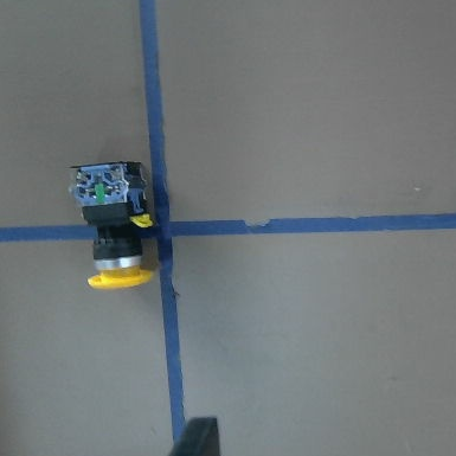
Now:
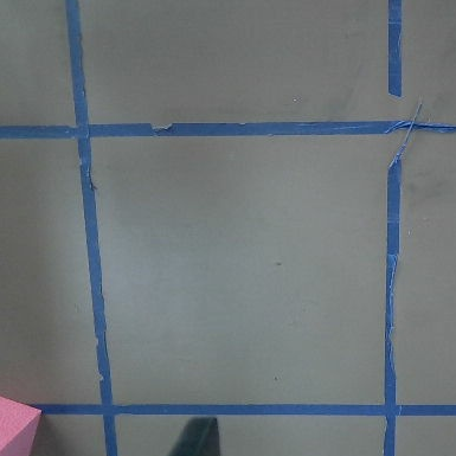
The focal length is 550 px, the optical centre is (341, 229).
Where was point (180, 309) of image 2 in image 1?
[277, 432]
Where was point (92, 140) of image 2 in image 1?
[175, 239]
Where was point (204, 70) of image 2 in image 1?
[308, 156]
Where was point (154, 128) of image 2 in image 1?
[248, 225]
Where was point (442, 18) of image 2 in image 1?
out of view
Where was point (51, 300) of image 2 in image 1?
[125, 422]
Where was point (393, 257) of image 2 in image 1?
out of view
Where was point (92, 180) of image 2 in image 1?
[174, 286]
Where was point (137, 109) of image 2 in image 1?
[228, 203]
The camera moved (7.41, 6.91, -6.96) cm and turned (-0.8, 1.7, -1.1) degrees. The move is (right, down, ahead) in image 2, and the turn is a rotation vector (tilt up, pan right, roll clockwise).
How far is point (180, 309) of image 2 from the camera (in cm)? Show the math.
Match in image 1: (277, 432)
Lens distortion: small
Without the rotation = (277, 432) rotated by (0.8, -1.7, 1.1) degrees = (257, 423)
Shift in y = 423 - 309 = 114 px
Pixels from centre = 423 - 229 = 194 px
Depth = (focal length * move down - pixels from centre * move ahead) / shift = (550 * 6.91 - 194 * (-6.96)) / 114 = (3800.5 - (-1350.24)) / 114 = 5150.74 / 114 = 45.2 cm
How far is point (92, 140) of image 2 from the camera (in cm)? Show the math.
Match in image 1: (175, 239)
Lens distortion: small
Without the rotation = (175, 239) rotated by (0.8, -1.7, 1.1) degrees = (157, 228)
Shift in y = 228 - 140 = 88 px
Pixels from centre = 228 - 229 = -1 px
Depth = (focal length * move down - pixels from centre * move ahead) / shift = (550 * 6.91 - (-1) * (-6.96)) / 88 = (3800.5 - 6.96) / 88 = 3793.54 / 88 = 43.1 cm
